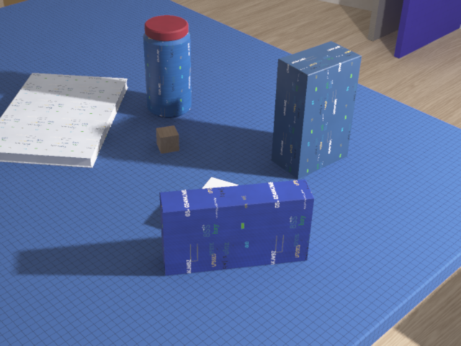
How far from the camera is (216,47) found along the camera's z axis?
4.187 feet

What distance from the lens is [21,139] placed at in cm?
97.6

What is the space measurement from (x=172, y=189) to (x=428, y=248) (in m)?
0.338

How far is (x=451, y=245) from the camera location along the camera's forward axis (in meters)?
0.832

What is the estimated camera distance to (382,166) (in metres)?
0.968

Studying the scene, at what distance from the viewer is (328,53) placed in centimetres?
89.5

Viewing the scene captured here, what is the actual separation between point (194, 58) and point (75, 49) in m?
0.223

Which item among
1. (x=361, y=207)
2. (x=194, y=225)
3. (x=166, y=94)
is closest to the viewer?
(x=194, y=225)

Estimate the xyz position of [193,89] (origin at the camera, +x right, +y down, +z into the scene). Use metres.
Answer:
(-0.062, -0.140, 1.141)

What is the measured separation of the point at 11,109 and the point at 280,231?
0.507m

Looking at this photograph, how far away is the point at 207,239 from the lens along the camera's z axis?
0.757 meters

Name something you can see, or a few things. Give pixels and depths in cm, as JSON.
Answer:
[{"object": "jar", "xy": [167, 65], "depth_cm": 100.5}]

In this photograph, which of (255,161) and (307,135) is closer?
(307,135)

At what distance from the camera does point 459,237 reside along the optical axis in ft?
2.770

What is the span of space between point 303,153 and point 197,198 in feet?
0.738

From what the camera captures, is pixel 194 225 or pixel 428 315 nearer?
pixel 194 225

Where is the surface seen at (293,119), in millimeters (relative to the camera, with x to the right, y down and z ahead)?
(83, -71, 898)

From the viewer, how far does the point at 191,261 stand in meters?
0.772
